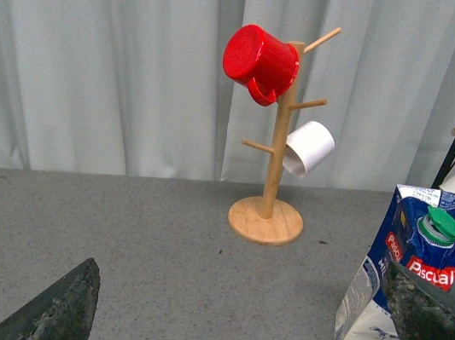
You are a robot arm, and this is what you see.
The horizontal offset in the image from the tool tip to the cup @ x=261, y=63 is 5.3 centimetres right.
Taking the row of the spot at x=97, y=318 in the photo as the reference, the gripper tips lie above it.
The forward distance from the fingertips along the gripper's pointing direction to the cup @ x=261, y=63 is 34.1 centimetres.
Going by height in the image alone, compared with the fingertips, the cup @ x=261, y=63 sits higher.
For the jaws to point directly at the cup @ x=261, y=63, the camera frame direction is up.
